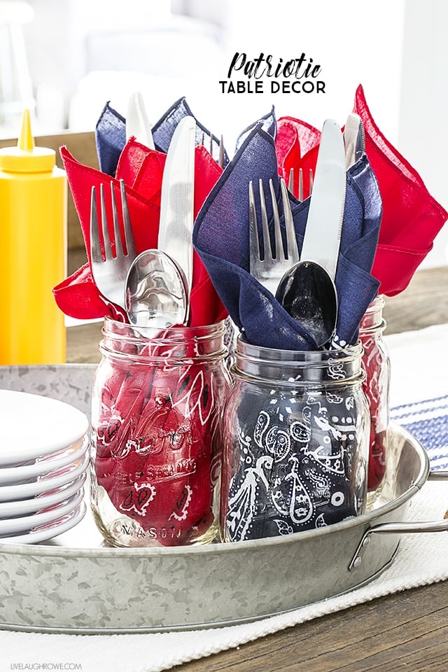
Would a 10 inches slot accommodate the navy blue cloth napkin at column 235, row 246 widthwise? True or false? true
Would a 0.5 inches slot accommodate the stainless steel fork at column 106, row 258 widthwise? True or false? false
Would a 0.3 inches slot accommodate the stainless steel knife at column 178, row 199 widthwise? True or false? false
Camera-to-red cloth napkin at column 143, row 227 range? Use a full sentence. Measured from the camera, the red cloth napkin at column 143, row 227 is 32.3 inches away.
